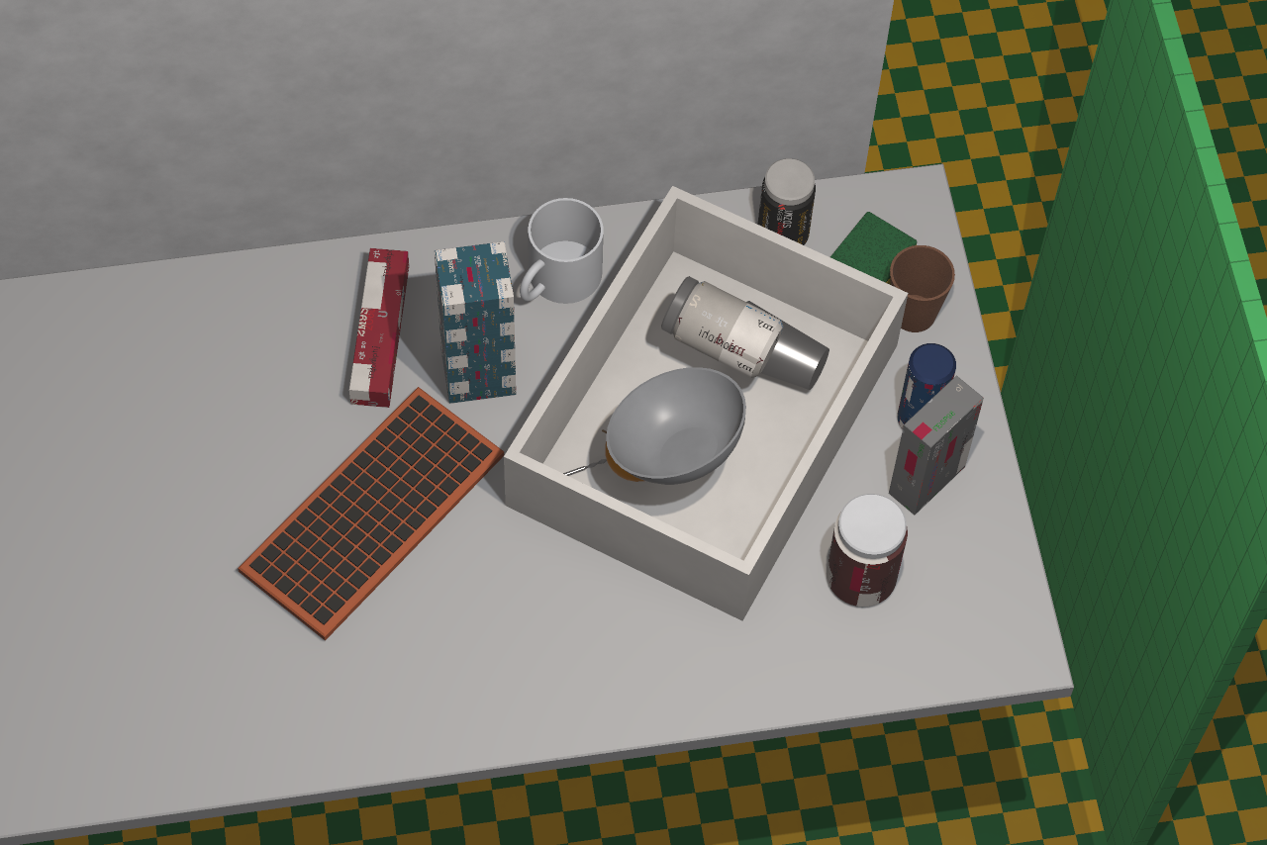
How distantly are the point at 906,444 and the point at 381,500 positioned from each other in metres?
0.590

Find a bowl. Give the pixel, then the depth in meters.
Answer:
(677, 425), 3.254 meters

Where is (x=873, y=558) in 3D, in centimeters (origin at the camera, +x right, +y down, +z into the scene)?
(25.8, 14.6, 313.5)

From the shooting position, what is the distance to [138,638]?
320.4 centimetres

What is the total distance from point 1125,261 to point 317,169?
1.119m

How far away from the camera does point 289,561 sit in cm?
323.4

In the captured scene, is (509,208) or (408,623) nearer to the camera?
(408,623)

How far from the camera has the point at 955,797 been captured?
3.850 m

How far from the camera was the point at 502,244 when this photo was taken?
319.4cm

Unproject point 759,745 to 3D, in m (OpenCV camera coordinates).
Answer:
(0.168, 0.429, 3.878)

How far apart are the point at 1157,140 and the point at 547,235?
72.3 cm

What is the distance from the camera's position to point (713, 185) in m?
4.064

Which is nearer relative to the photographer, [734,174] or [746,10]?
[746,10]

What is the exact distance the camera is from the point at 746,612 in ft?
10.605

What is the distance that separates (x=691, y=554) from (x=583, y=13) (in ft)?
2.750

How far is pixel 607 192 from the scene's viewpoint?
4037mm

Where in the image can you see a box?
[379, 328]

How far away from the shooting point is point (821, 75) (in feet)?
12.689

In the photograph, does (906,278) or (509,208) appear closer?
(906,278)
